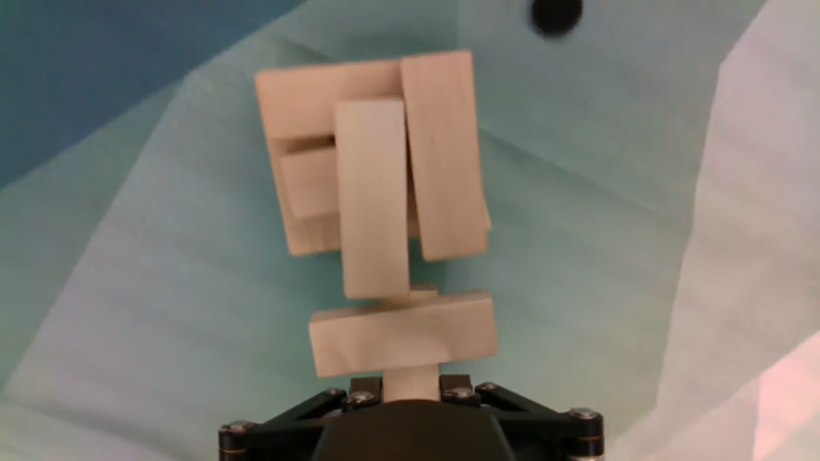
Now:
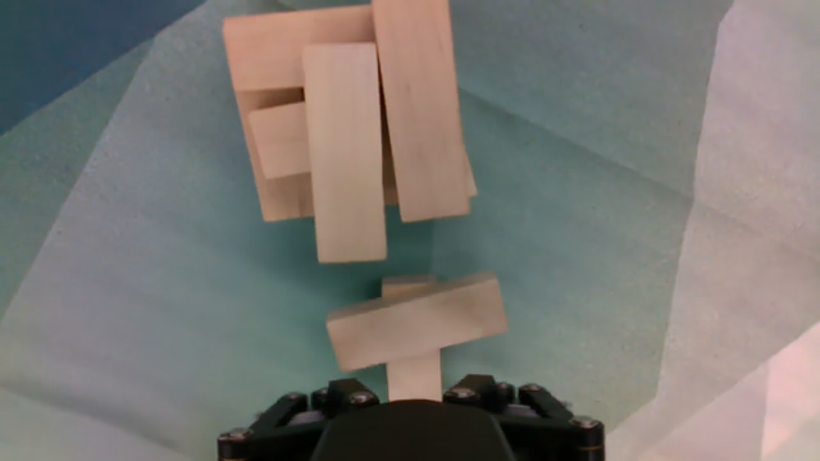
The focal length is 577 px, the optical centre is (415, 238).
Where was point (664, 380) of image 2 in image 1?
[663, 395]
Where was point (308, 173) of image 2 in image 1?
[336, 215]
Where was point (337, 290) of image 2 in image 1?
hidden
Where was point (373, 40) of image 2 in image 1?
[400, 95]
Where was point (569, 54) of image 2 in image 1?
[578, 93]
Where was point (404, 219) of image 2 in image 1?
[426, 257]
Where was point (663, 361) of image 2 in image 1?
[662, 377]
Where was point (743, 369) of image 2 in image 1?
[737, 383]
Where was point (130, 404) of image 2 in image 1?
[158, 421]
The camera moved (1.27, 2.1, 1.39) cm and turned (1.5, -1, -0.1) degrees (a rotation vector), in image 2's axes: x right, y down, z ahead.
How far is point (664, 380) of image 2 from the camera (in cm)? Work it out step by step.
Match in image 1: (663, 395)
Lens distortion: small
With the camera's turn undone = (663, 395) rotated by (-1.5, 1, 0.1) degrees = (677, 413)
Shift in y = 413 − 380 = 33 px
Pixels from centre = 413 − 238 = 175 px
Depth = (focal length × move down − pixels from centre × move ahead) ÷ shift = (577 × 2.1 − 175 × 1.39) ÷ 33 = (1211.7 − 243.25) ÷ 33 = 968.45 ÷ 33 = 29.3 cm
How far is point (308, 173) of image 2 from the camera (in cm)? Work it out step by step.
Match in image 1: (336, 215)
Lens distortion: small
With the camera's turn undone = (336, 215) rotated by (-1.5, 1, 0.1) degrees = (346, 230)
Shift in y = 230 − 173 = 57 px
Pixels from centre = 230 − 238 = -8 px
Depth = (focal length × move down − pixels from centre × move ahead) ÷ shift = (577 × 2.1 − (-8) × 1.39) ÷ 57 = (1211.7 − (-11.12)) ÷ 57 = 1222.82 ÷ 57 = 21.5 cm
